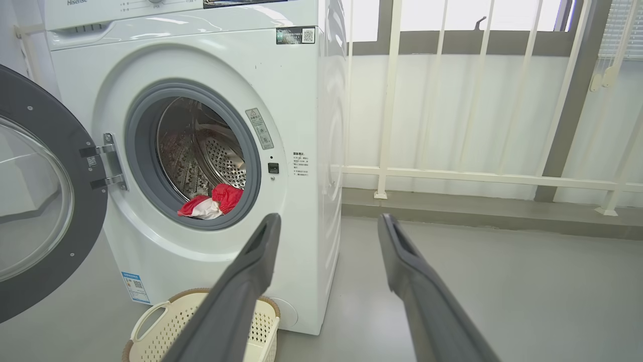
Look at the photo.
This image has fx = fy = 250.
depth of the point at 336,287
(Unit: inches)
31 in
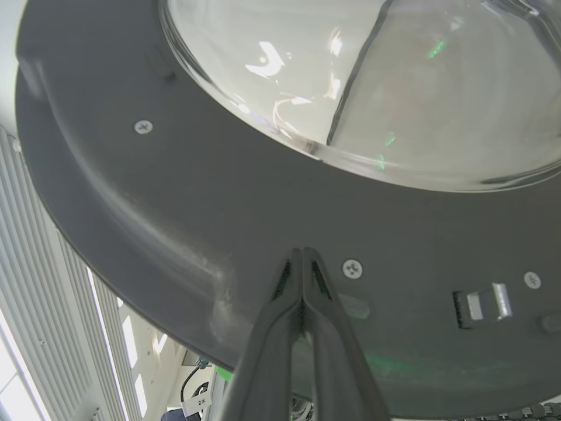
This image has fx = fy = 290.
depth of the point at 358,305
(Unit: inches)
4 in
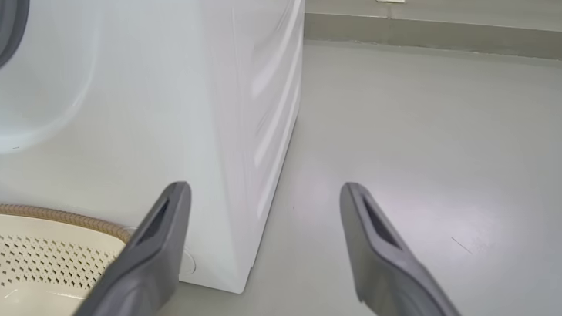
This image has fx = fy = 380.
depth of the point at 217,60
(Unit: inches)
9 in
